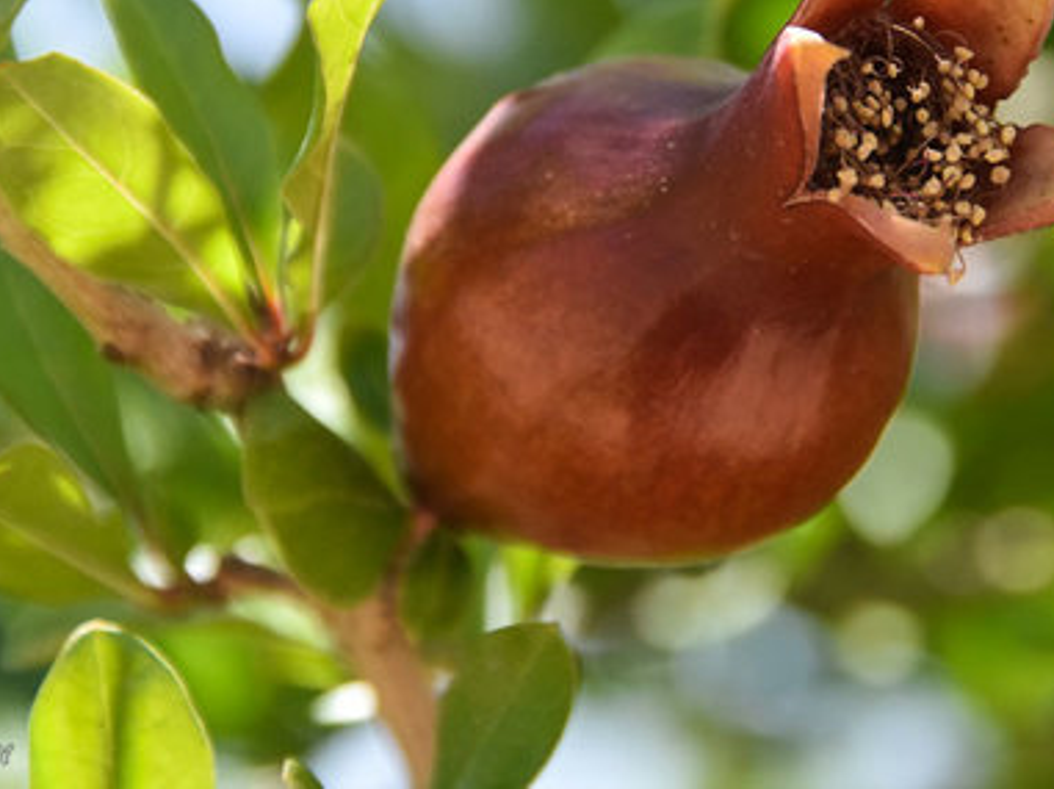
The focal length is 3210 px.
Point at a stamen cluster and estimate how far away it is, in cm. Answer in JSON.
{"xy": [911, 128], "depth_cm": 31.8}
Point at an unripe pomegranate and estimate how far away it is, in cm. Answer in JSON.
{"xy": [720, 256], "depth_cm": 30.3}
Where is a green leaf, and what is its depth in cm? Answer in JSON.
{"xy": [341, 45], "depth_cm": 30.3}
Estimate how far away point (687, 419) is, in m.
0.303
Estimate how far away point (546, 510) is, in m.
0.313
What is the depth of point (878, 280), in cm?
30.7
